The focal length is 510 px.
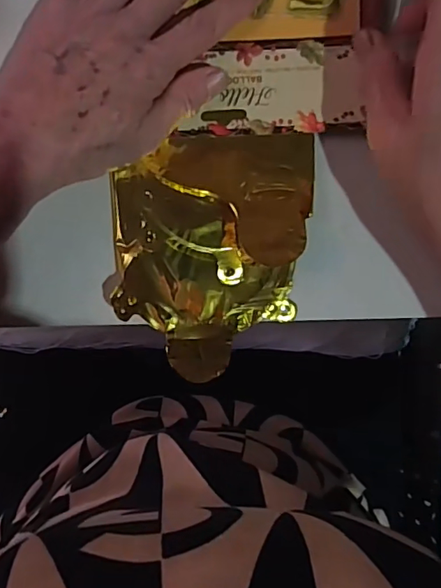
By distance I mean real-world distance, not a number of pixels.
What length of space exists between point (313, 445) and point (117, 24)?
0.34 m

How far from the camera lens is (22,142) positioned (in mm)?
253

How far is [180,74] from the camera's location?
297 mm

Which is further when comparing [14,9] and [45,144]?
[14,9]

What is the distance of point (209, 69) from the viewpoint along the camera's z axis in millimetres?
301

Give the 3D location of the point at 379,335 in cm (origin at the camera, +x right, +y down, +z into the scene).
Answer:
(14.9, 3.9, 49.4)

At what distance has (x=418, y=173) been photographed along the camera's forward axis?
0.896 ft

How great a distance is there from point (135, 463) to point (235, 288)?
0.13 m

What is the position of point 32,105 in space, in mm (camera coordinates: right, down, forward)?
(-98, -98, 259)

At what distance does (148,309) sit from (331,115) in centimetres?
16.6

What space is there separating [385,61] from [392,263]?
0.13m

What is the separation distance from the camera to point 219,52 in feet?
1.02

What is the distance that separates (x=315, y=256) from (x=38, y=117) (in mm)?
189

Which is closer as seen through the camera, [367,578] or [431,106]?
[367,578]

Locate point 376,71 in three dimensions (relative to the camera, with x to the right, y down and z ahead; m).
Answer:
(0.085, -0.122, 0.287)

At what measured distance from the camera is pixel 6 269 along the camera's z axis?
310 mm

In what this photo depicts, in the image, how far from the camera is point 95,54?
271 mm

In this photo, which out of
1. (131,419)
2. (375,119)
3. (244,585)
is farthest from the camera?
(131,419)

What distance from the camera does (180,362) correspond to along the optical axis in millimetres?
330

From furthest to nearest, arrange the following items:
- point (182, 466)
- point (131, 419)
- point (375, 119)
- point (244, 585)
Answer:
point (131, 419), point (182, 466), point (375, 119), point (244, 585)

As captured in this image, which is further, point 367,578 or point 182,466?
point 182,466

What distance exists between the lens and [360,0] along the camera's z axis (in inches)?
12.29
